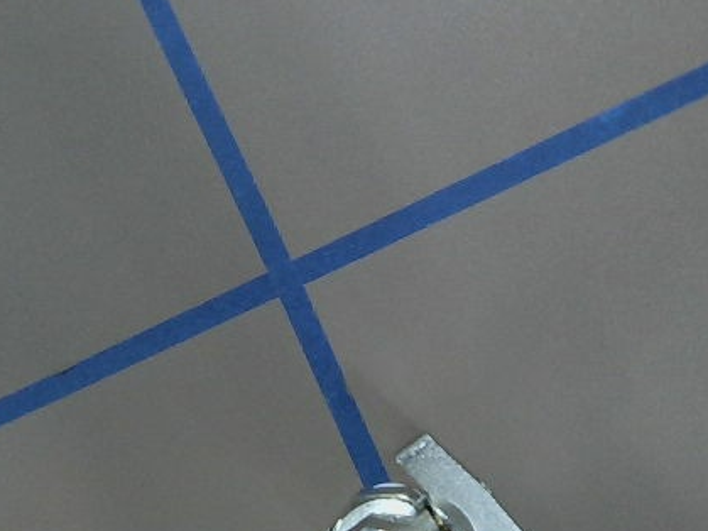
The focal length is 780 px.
Range to the small side lever located at 467,504? (in cm)
~23.1 centimeters

If I drew a straight line from the spot at pixel 680,125 to the spot at pixel 115,63, how long would it be? (in cm)
~20.7 centimeters

distance camera the spot at pixel 115,63
(in cm)
~30.0 centimeters

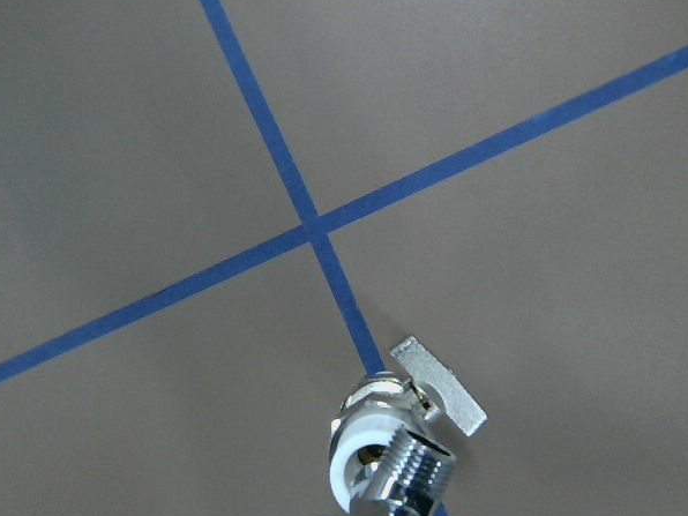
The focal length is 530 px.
Range to the threaded chrome stub located at 418,471? (in cm)
~15.5 centimeters

If I drew a straight line from the spot at pixel 354,463 to the spot at pixel 565,40, how long would it be? (in cm)
~22.4 centimeters

distance camera the spot at pixel 411,25
(in cm)
~27.7 centimeters

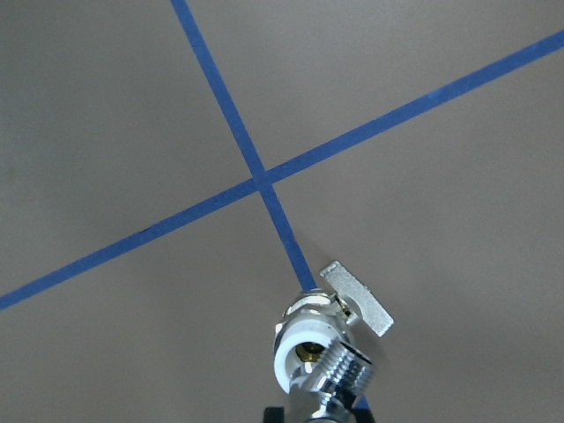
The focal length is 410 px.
Range to the chrome pipe fitting located at 345,375? (in cm)
~15.1 centimeters

If I drew a straight line from the spot at pixel 85,300 to the spot at pixel 220,23, how long would it be? (in cm)
~22.8 centimeters

distance camera the spot at pixel 463,372
(in cm)
~26.8 centimeters

